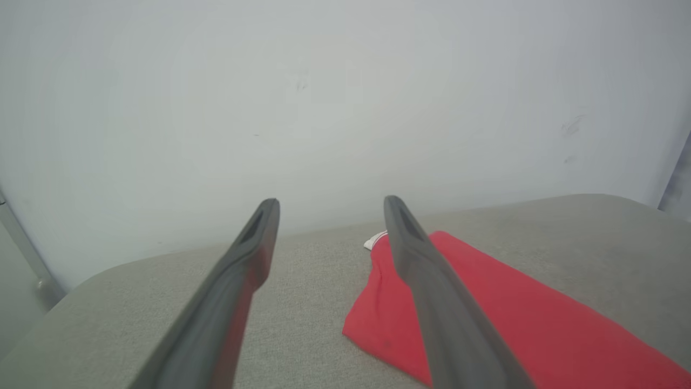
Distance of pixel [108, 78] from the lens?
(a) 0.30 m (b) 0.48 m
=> (b)
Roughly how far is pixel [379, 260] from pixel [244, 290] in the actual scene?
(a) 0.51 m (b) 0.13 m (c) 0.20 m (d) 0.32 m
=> (d)
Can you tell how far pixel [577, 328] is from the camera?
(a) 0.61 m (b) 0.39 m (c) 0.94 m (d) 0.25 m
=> (d)
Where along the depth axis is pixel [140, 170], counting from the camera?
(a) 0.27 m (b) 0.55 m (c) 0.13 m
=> (b)
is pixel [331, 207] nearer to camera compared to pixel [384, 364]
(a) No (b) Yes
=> (a)
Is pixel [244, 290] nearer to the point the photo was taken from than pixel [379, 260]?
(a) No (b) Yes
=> (b)
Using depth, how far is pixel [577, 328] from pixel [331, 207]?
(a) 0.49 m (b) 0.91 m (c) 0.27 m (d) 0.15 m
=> (a)
